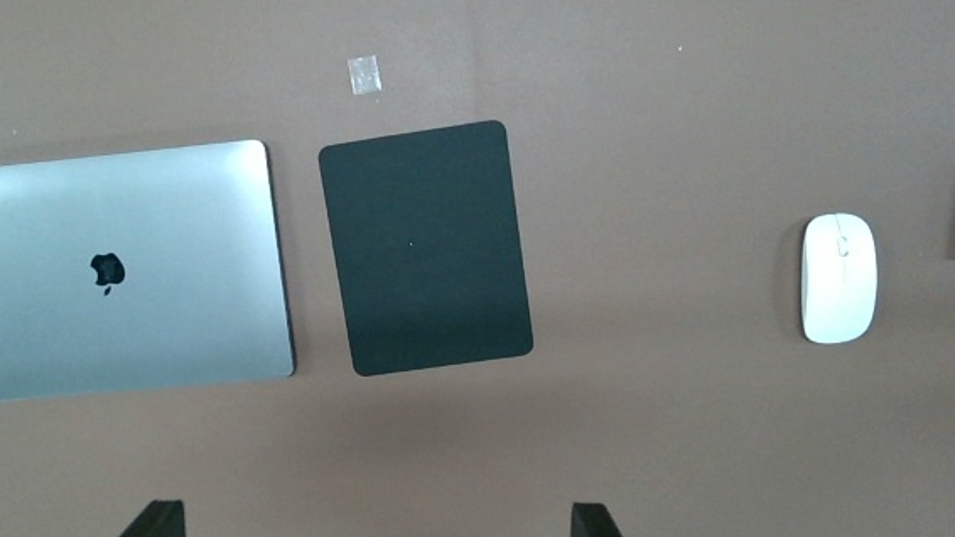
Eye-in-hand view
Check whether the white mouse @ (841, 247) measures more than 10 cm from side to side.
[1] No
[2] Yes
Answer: 1
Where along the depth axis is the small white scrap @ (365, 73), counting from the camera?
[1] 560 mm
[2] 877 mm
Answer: 1
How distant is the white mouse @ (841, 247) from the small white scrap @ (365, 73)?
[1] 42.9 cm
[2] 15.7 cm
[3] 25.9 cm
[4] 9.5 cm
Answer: 1
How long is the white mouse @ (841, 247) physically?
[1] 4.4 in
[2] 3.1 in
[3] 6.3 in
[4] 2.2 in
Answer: 1
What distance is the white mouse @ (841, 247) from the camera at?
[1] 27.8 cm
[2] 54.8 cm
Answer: 2
